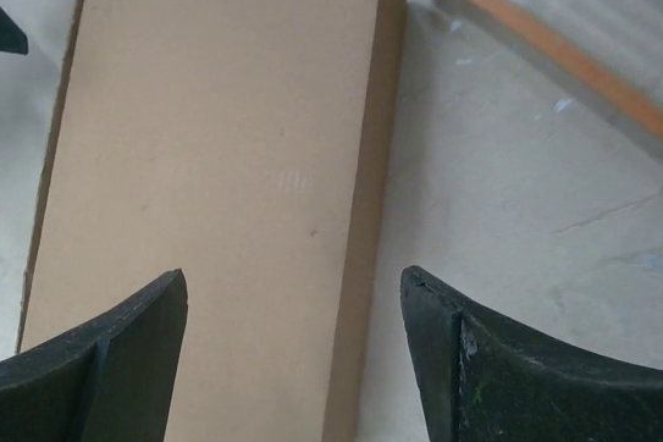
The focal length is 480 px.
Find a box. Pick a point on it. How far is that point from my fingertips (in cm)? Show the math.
Where the fingertips would meet: pixel (290, 276), depth ≈ 15.0 cm
Box: pixel (219, 150), depth ≈ 23.3 cm
Forward = object depth - fingertip depth = 23.3 - 15.0 = 8.3 cm
Right of the fingertips ≈ -3.5 cm
Down from the fingertips ≈ -5.2 cm
Straight-line distance = √(forward² + right² + down²) = √(8.3² + (-3.5)² + (-5.2)²) = 10.4 cm
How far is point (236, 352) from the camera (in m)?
0.22
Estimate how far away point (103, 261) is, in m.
0.25
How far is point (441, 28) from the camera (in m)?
0.26
